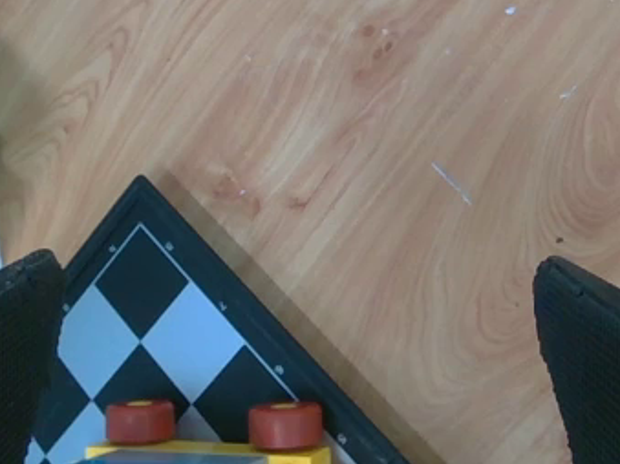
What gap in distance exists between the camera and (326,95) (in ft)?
1.087

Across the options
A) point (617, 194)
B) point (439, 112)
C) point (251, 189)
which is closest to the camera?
point (617, 194)

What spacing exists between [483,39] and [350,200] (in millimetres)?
83

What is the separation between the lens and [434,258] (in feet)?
1.021

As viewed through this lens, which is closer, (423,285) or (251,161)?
(423,285)

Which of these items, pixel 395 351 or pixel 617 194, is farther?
pixel 395 351

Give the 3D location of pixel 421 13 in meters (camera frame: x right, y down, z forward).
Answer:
(0.045, -0.089, 0.316)

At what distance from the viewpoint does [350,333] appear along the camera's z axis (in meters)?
0.324

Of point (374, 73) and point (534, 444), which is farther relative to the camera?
point (374, 73)

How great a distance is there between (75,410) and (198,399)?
6.2cm

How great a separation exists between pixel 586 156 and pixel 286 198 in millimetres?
122

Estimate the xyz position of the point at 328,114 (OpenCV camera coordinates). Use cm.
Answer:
(0.8, -5.0, 33.1)

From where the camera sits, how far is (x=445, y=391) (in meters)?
0.308

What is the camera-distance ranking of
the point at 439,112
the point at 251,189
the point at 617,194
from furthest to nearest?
the point at 251,189 → the point at 439,112 → the point at 617,194

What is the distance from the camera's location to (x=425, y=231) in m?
0.313

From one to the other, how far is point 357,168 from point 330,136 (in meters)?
0.019

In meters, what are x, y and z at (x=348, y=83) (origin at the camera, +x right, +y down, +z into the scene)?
(0.016, -0.063, 0.328)

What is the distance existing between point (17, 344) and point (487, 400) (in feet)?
0.698

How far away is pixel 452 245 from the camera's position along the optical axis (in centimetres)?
30.9

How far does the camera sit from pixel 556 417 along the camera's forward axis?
292 mm

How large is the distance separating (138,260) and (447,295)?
0.431ft

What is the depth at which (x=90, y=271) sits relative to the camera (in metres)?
0.351

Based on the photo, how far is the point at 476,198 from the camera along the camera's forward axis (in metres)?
0.305
